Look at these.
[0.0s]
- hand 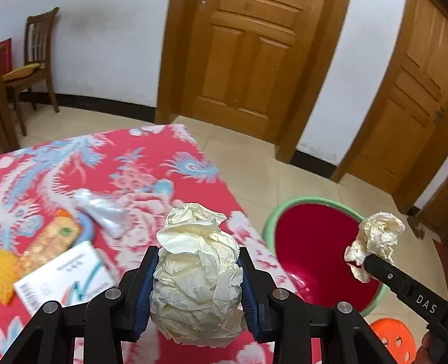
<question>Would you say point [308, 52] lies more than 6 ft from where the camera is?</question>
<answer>nope</answer>
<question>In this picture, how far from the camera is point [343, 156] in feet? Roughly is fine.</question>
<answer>4 ft</answer>
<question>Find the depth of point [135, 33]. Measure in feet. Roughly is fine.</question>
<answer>4 ft</answer>
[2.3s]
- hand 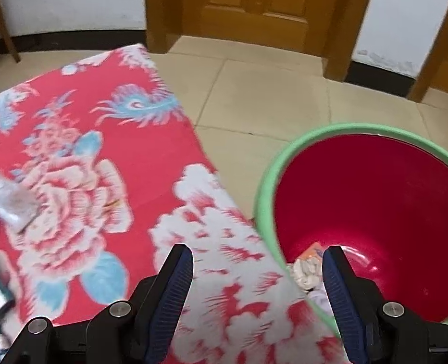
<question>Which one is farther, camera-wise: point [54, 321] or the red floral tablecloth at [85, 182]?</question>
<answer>the red floral tablecloth at [85, 182]</answer>
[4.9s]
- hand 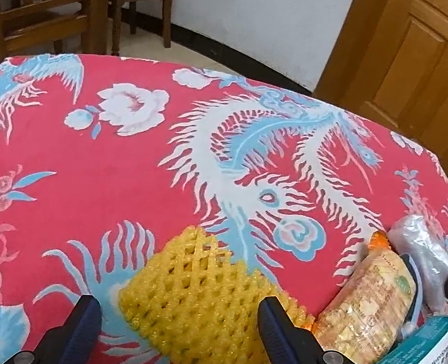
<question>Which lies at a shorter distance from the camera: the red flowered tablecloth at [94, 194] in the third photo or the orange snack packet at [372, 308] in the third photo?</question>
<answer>the orange snack packet</answer>
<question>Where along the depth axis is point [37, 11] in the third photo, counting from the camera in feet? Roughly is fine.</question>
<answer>2 ft</answer>
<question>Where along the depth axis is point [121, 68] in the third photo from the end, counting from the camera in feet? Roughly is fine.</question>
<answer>4 ft</answer>
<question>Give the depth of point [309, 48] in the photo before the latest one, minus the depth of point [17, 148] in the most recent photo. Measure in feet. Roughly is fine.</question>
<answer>4 ft</answer>
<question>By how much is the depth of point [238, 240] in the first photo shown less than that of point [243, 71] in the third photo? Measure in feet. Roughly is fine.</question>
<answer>4 ft</answer>
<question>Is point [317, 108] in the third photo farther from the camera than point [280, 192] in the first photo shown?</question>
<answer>nope</answer>
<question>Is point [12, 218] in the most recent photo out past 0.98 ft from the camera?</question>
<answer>nope</answer>
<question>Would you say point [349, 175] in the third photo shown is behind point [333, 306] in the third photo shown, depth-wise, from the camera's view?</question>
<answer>yep</answer>
